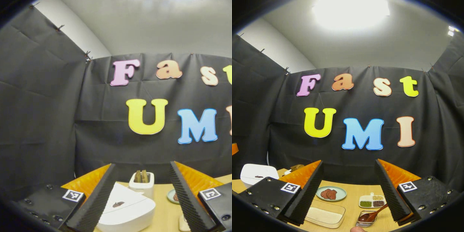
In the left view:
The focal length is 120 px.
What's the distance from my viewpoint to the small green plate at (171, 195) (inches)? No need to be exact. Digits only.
15
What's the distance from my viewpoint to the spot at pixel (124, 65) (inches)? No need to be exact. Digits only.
30
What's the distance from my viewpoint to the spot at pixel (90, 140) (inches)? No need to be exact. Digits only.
30
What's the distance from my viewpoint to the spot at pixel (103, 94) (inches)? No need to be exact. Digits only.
31
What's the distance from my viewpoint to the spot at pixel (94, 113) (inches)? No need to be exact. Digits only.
30
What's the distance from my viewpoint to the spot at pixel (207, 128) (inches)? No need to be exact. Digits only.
21
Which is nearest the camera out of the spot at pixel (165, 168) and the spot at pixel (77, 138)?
spot at pixel (165, 168)
